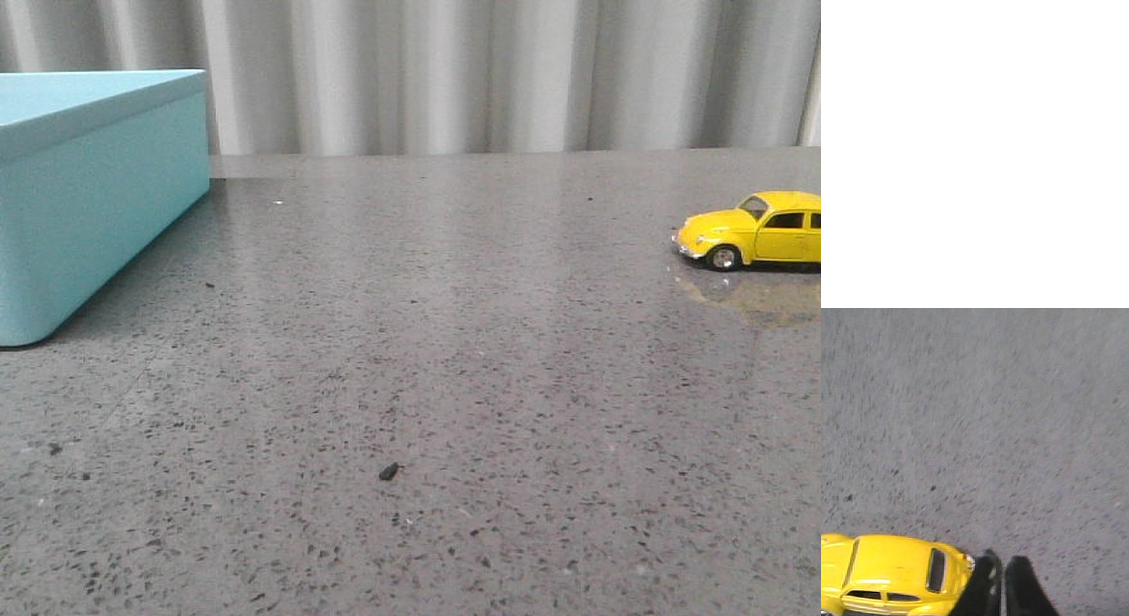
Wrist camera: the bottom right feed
The approach-axis offset between the TCP and the yellow beetle @ (881, 576) is 13 centimeters.
Relative to the end effector, the yellow beetle @ (881, 576) falls on the left.
